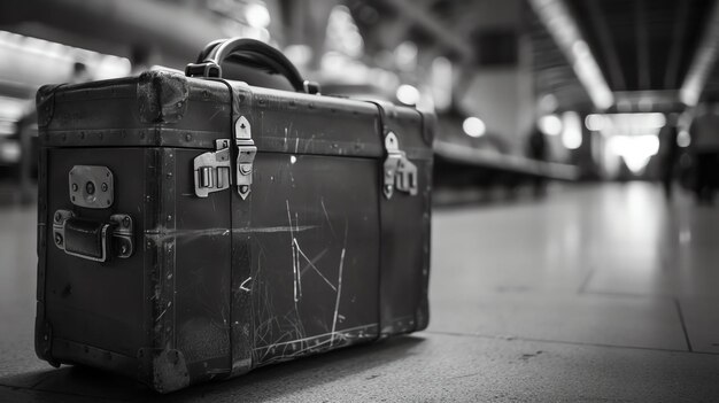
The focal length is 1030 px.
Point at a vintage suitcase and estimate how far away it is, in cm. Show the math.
Pixel: (225, 222)
Edge pixels: (39, 235), (428, 208)
Span in the image = sqrt((428 - 39)^2 + (235 - 208)^2) = 390 px
Actual span: about 45.2 cm
Depth = focal length * actual span / span in the image = 1030 * 45.2 / 390 = 119.4 cm
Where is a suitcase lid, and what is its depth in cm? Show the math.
Pixel: (223, 110)
Edge pixels: (37, 103), (430, 121)
Span in the image = sqrt((430 - 37)^2 + (121 - 103)^2) = 393 px
Actual span: about 45.8 cm
Depth = focal length * actual span / span in the image = 1030 * 45.8 / 393 = 120.0 cm
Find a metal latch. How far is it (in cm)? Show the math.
Pixel: (244, 156)
Edge pixels: (244, 116), (244, 199)
Span in the image = 199 - 116 = 83 px
Actual span: about 9.5 cm
Depth = focal length * actual span / span in the image = 1030 * 9.5 / 83 = 117.9 cm
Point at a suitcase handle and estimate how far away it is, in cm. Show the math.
Pixel: (248, 59)
Edge pixels: (200, 53), (318, 85)
Span in the image = sqrt((318 - 200)^2 + (85 - 53)^2) = 122 px
Actual span: about 16.0 cm
Depth = focal length * actual span / span in the image = 1030 * 16.0 / 122 = 135.1 cm
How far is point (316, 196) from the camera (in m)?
1.282
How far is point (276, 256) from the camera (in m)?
1.231
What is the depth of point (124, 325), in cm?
113.0
